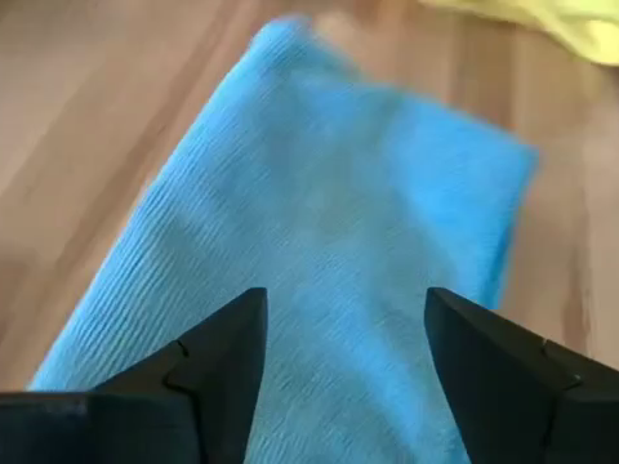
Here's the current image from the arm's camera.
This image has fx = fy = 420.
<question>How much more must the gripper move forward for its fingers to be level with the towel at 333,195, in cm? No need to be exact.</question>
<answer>The towel at 333,195 is 9 cm ahead.</answer>
